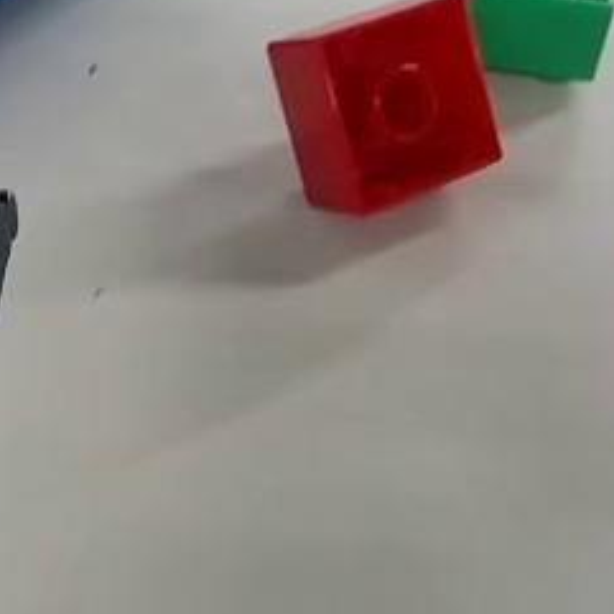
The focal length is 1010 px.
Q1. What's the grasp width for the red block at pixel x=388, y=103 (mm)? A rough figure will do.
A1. 36

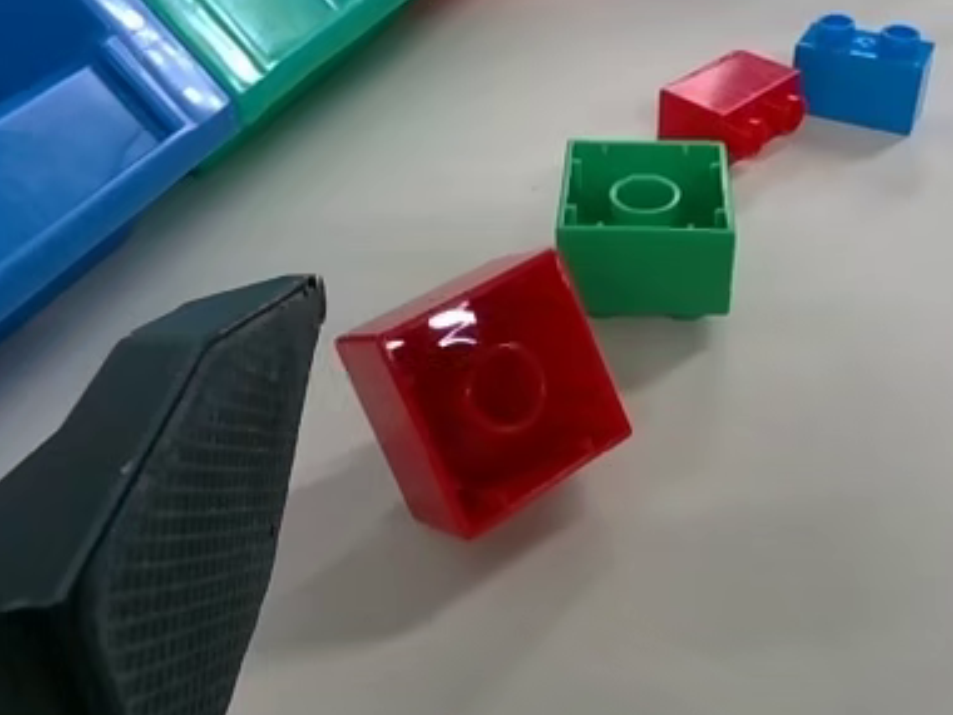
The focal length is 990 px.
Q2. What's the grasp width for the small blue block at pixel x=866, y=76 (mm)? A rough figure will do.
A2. 32

